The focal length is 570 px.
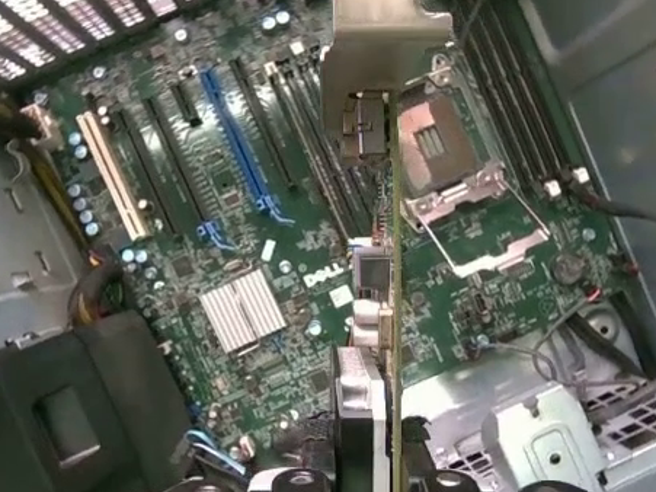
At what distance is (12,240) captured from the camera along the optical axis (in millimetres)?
297

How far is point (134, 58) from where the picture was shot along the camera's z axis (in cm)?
37.7

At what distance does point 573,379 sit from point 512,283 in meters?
0.09

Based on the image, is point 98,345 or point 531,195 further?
point 531,195

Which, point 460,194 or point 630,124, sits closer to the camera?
point 630,124

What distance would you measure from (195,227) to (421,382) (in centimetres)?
18.2

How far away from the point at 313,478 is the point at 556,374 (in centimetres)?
33.4

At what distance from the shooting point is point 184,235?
377mm

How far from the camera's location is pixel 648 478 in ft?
1.00

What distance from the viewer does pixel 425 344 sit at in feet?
1.25

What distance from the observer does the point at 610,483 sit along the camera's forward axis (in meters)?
0.31

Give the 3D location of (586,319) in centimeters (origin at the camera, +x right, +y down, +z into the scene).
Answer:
(18.3, 5.2, 40.1)

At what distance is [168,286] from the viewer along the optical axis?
0.38m

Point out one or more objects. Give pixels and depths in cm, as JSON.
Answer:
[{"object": "open CPU socket", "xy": [463, 187], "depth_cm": 37.6}, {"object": "motherboard", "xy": [250, 252], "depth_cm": 37.8}, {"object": "gpu", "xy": [368, 392], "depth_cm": 13.4}]

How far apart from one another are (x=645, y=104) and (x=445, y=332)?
7.04 inches

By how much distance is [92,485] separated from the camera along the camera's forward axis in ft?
0.80

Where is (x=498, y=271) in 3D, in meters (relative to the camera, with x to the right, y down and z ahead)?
(0.114, 0.017, 0.383)

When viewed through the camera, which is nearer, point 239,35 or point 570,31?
point 570,31
